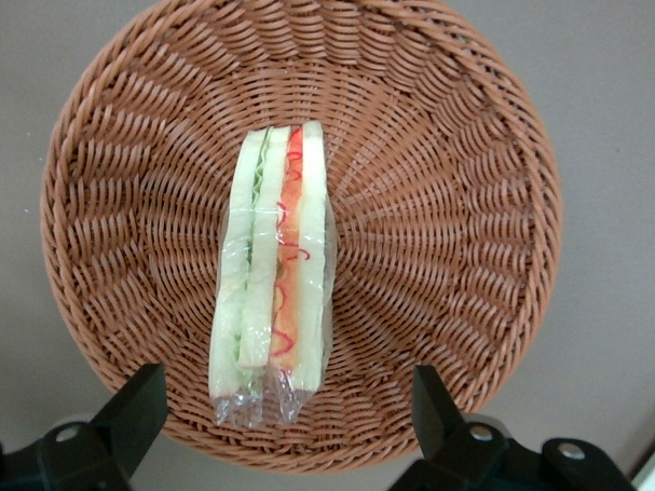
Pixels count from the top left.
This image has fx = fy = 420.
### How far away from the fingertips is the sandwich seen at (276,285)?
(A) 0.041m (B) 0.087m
(A)

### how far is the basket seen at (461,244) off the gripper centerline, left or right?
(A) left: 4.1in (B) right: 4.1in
(B)

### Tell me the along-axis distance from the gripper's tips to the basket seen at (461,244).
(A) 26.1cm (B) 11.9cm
(B)

